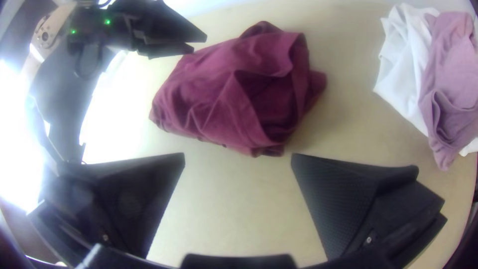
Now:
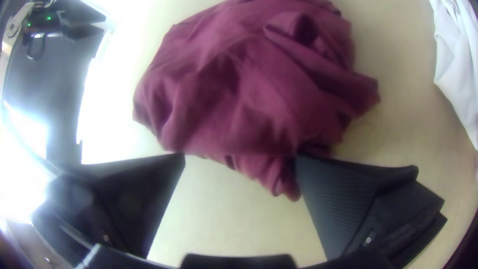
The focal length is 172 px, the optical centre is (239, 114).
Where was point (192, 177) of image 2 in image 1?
[190, 162]
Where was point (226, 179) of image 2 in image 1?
[215, 162]
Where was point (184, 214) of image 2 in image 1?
[179, 194]
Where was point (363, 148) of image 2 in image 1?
[310, 138]
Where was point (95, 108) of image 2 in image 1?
[105, 115]
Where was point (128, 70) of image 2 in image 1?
[144, 86]
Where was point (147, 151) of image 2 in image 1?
[155, 146]
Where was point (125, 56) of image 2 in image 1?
[141, 74]
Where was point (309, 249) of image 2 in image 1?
[274, 217]
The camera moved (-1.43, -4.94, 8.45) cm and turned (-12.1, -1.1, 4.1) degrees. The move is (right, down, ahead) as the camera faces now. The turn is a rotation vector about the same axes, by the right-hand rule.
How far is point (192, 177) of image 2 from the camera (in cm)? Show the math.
In image 1: (190, 162)
Lens distortion: too large to triangulate
Estimated depth ~ 19.3 cm
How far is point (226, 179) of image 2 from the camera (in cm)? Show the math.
In image 1: (215, 162)
Lens distortion: small
Corrected for the turn = (215, 162) rotated by (12.1, 1.1, -4.1) degrees = (221, 126)
Shift in y = 126 - 179 = -53 px
Pixels from centre = 126 - 114 = 12 px
Depth = (focal length * move down - pixels from centre * move ahead) / shift = (172 * (-4.94) - 12 * 8.45) / (-53) = (-849.68 - 101.4) / (-53) = -951.08 / (-53) = 17.9 cm
